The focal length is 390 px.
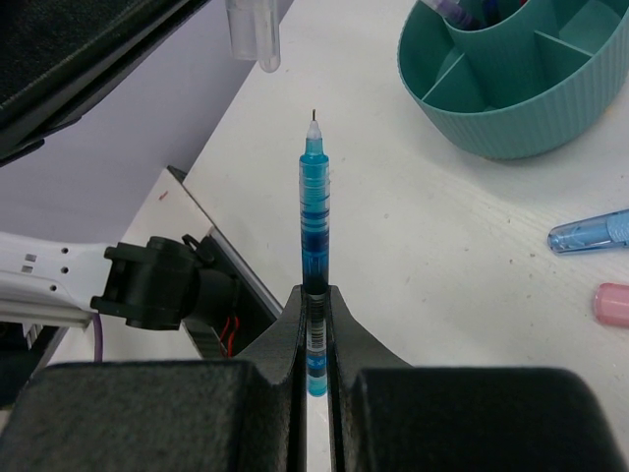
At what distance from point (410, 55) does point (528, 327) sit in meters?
0.231

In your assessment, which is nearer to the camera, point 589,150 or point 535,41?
point 535,41

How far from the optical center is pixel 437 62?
1.124 ft

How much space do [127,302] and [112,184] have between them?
1.092 feet

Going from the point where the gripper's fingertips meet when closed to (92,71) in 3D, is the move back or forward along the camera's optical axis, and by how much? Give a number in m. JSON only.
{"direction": "back", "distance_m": 0.073}

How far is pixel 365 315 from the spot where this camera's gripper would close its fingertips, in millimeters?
225

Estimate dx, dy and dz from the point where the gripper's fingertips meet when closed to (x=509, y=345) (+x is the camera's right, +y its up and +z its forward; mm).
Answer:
(141, -59, 137)

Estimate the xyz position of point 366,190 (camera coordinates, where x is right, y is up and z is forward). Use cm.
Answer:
(4.5, 5.4, 40.2)

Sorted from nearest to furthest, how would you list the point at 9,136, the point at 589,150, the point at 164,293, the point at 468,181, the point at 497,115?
the point at 9,136 → the point at 497,115 → the point at 589,150 → the point at 468,181 → the point at 164,293

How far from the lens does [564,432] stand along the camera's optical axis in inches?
1.19

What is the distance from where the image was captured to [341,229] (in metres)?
0.407

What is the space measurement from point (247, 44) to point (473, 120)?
0.679ft

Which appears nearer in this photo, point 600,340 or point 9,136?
point 9,136

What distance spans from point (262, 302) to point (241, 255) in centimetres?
8.1

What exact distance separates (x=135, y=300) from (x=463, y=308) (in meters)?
0.287

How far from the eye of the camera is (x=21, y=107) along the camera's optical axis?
0.248 ft

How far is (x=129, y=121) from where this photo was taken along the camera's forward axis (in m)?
0.569

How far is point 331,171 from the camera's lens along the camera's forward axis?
1.430 feet

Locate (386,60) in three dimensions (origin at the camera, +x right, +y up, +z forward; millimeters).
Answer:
(72, 203, 431)

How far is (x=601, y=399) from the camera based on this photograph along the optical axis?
0.810ft

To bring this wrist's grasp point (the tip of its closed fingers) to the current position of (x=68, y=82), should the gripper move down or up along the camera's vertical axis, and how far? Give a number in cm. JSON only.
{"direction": "up", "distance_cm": 5.0}

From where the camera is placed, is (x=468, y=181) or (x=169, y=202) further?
(x=169, y=202)

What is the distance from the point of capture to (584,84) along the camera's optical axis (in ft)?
0.741

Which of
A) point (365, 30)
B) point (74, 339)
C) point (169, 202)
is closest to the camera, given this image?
point (365, 30)

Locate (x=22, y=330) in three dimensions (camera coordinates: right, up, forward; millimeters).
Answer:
(-801, -237, 1019)

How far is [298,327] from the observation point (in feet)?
0.328

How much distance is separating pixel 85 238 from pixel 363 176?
19.02 inches
